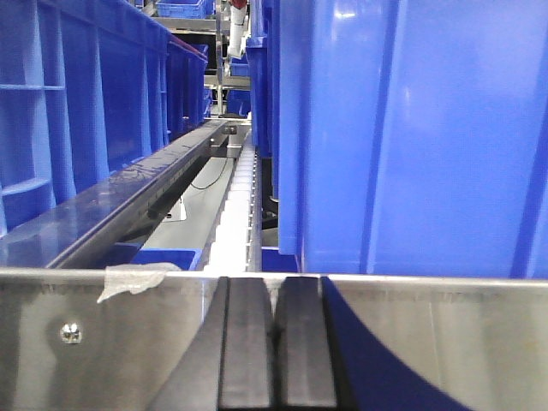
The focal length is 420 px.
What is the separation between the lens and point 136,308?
178 millimetres

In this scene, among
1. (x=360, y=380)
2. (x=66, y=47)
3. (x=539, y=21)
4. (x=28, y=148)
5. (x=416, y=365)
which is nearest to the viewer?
(x=360, y=380)

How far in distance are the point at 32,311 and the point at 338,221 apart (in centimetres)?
13.7

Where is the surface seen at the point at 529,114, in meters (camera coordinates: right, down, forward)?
(0.109, -0.033, 0.182)

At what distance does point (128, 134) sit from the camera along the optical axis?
42.6 cm

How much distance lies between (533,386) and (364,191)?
0.119 metres

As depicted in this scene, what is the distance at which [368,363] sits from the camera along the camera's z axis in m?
0.074

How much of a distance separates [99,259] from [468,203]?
19.6 cm

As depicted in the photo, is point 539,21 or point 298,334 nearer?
point 298,334

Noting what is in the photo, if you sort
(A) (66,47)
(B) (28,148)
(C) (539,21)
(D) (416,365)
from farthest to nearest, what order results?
(A) (66,47) > (B) (28,148) > (D) (416,365) > (C) (539,21)

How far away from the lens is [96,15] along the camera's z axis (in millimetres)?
325

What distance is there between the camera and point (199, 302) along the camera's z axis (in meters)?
0.182

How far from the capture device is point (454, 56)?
0.174 m

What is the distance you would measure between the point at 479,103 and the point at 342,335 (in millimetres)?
137

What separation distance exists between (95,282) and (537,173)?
0.196 meters

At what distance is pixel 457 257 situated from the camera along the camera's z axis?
0.662 ft

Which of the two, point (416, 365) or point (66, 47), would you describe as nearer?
point (416, 365)

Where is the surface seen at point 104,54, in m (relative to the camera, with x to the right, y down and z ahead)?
(-0.137, -0.111, 0.348)

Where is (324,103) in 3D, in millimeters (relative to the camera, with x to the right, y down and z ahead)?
(22, -38, 183)

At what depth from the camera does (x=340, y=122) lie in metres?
0.186

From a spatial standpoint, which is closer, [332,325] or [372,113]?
[332,325]

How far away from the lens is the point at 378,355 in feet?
0.250

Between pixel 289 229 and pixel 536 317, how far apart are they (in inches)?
4.80
